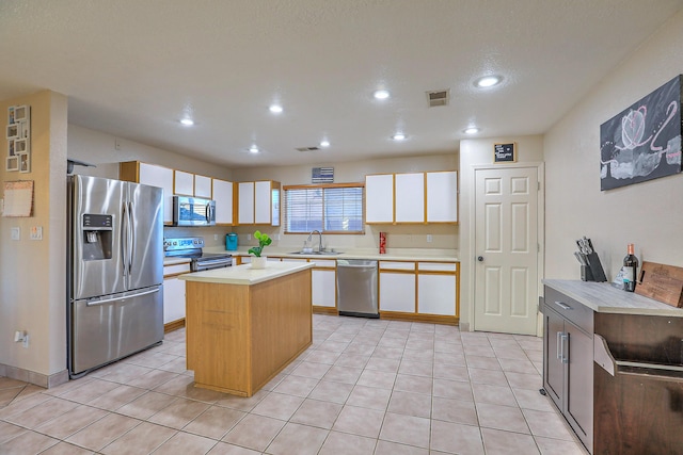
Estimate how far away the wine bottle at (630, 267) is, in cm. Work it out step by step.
Edges: (633, 243), (627, 291)
True span ≈ 29.2 cm
Apparent span = √((633 − 627)² + (291 − 243)²) = 48 px
Focal length ≈ 320 px
Distance = focal length × true span / apparent span = 320 × 29.2 / 48 = 194.7 cm
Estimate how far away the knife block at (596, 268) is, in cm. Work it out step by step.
Edges: (588, 253), (598, 282)
True span ≈ 22.4 cm
Apparent span = √((598 − 588)² + (282 − 253)²) = 31 px
Distance = focal length × true span / apparent span = 320 × 22.4 / 31 = 231.2 cm
